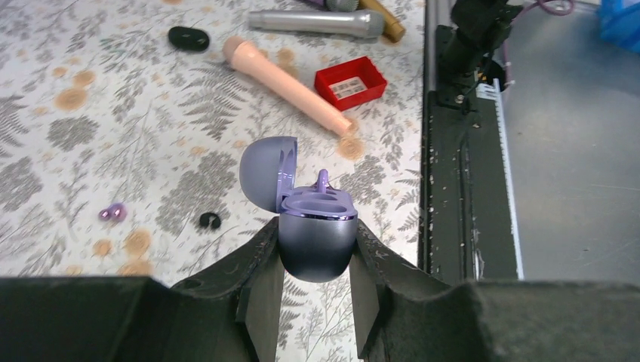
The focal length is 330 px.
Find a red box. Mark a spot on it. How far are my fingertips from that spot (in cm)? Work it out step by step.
Where the fingertips would meet: at (316, 225), depth ≈ 14.9 cm
Red box: at (349, 84), depth ≈ 54.0 cm
Forward = object depth − fingertip depth = 54.0 − 14.9 = 39.1 cm
Right of the fingertips ≈ 4.9 cm
Down from the fingertips ≈ -18.4 cm
Distance = √(forward² + right² + down²) = √(39.1² + 4.9² + (-18.4)²) = 43.5 cm
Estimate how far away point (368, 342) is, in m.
0.082
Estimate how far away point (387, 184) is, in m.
0.468
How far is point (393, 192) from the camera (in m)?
0.463
